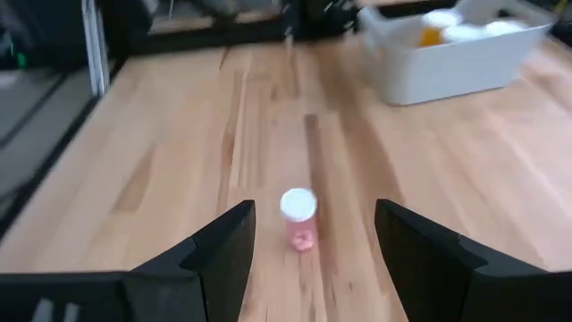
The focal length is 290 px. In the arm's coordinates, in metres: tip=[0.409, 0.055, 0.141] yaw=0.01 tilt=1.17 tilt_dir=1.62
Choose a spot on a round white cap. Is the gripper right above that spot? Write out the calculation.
Round white cap: pixel (298, 201)
Spot straight below the gripper: below the picture
Error right in the picture ≈ -0.014 m
Error up in the picture ≈ 0.068 m
Picture right, in the arm's axes = (cos(yaw), sin(yaw)) = (cos(0.01), sin(0.01)) = (1.000, 0.010)
Picture up, in the arm's axes = (-sin(yaw), cos(yaw)) = (-0.010, 1.000)
Move = error right × picture right + error up × picture up = -0.014 × (1.000, 0.010) + 0.068 × (-0.010, 1.000) = (-0.015, 0.068) m
Target = tip + move = (0.409, 0.055) + (-0.015, 0.068) = (0.394, 0.123) m
Length of the move = √((-0.015)² + 0.068²) = 0.070 m
Lined up (within 0.02 m)? 0.070 ≥ 0.02, so no
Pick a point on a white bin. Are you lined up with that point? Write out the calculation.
White bin: pixel (417, 75)
Spot straight below the gripper: below the picture
Error right in the picture ≈ 0.126 m
Error up in the picture ≈ 0.244 m
Picture right, in the arm's axes = (cos(yaw), sin(yaw)) = (cos(0.01), sin(0.01)) = (1.000, 0.010)
Picture up, in the arm's axes = (-sin(yaw), cos(yaw)) = (-0.010, 1.000)
Move = error right × picture right + error up × picture up = 0.126 × (1.000, 0.010) + 0.244 × (-0.010, 1.000) = (0.124, 0.245) m
Target = tip + move = (0.409, 0.055) + (0.124, 0.245) = (0.533, 0.300) m
Length of the move = √(0.124² + 0.245²) = 0.275 m
Lined up (within 0.02 m)? 0.275 ≥ 0.02, so no
